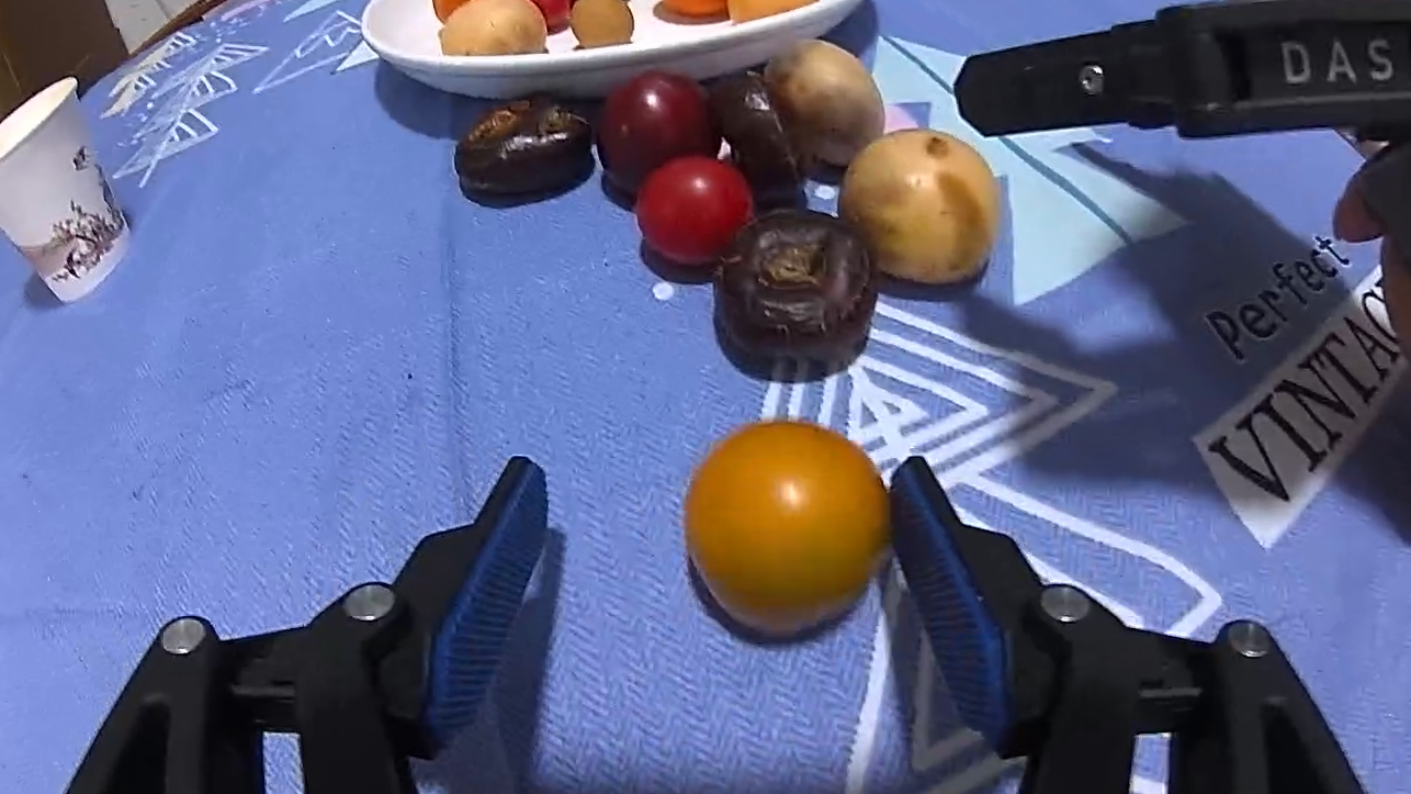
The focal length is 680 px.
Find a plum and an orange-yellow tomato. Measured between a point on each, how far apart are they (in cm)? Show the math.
Plum: pixel (657, 115), depth ≈ 19.3 cm
Orange-yellow tomato: pixel (787, 525), depth ≈ 10.5 cm
Difference across the image ≈ 9.5 cm
Depth difference = 19.3 - 10.5 = 8.8 cm
Distance = √(difference across the image² + depth difference²) = √(9.5² + 8.8²) = 12.9 cm
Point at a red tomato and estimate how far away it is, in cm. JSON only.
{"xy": [693, 209], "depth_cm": 17.6}
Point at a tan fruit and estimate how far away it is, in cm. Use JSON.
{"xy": [921, 207], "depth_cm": 16.2}
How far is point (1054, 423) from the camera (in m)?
0.148
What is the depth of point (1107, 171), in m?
0.215
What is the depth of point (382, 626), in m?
0.069
